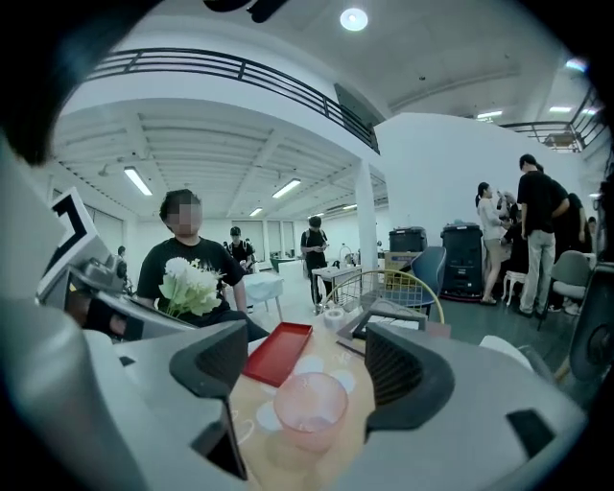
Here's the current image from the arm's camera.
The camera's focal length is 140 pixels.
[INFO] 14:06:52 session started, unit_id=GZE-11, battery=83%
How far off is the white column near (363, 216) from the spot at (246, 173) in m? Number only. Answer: 2.6
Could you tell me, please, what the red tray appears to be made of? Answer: Probably plastic
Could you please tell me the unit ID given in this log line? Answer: The unit ID is GZE-11.
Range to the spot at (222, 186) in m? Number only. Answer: 3.2
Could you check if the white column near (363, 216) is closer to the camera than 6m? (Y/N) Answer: Y.
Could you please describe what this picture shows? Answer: A wide-angle view from a gripper shows its dark jaws over a table with a translucent pink bowl and a red tray, while a person in a black shirt sits nearby by some white flowers and other people stand around a large white room.
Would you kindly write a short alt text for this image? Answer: Gripper's-eye view of a pink bowl and a red tray on a table in a busy white room.
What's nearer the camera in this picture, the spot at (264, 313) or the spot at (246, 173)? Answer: spot at (264, 313)
